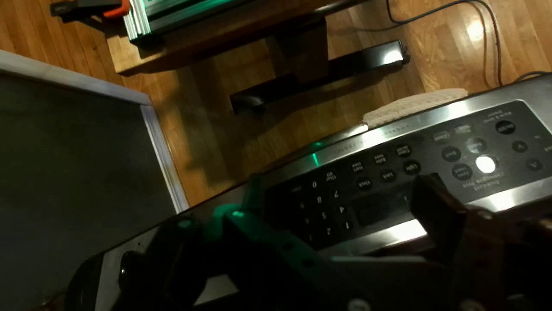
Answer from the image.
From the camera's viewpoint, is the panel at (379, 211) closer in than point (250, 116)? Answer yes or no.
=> yes
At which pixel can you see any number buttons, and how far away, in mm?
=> (329, 211), 336 mm
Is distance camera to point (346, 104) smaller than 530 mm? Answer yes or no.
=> no
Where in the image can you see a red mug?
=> no red mug in view
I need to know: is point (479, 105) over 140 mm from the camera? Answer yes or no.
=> yes
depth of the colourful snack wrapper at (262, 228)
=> not in frame
